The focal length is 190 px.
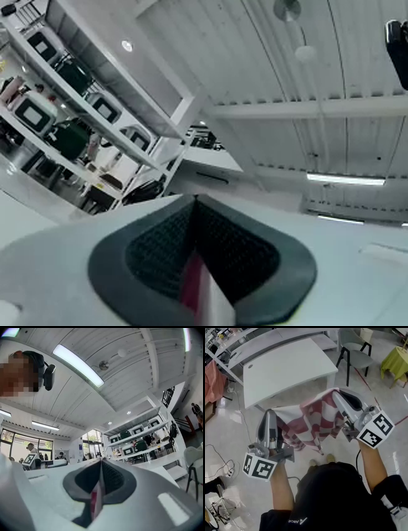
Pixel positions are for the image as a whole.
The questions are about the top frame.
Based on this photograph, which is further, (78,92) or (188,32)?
(188,32)

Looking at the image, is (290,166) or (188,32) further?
(290,166)

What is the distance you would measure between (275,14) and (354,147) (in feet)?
7.89

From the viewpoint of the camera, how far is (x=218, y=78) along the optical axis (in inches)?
97.30

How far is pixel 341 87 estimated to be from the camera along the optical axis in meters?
1.75

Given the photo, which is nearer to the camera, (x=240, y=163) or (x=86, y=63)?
(x=86, y=63)

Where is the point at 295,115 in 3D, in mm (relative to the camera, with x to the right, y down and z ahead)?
(1176, -547, 2236)

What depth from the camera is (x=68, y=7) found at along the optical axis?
88.2 cm

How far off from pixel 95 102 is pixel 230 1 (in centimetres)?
160.4

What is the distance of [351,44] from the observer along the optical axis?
1.26m

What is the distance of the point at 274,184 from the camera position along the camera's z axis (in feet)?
16.30

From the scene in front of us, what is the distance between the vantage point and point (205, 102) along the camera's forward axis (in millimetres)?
2942

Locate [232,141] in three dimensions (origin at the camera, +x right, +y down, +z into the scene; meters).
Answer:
(0.547, -0.397, 3.673)

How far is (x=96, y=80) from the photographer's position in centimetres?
173.5

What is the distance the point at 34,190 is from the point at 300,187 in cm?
499.2

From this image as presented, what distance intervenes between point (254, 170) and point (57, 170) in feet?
12.51

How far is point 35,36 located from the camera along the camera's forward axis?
0.88m
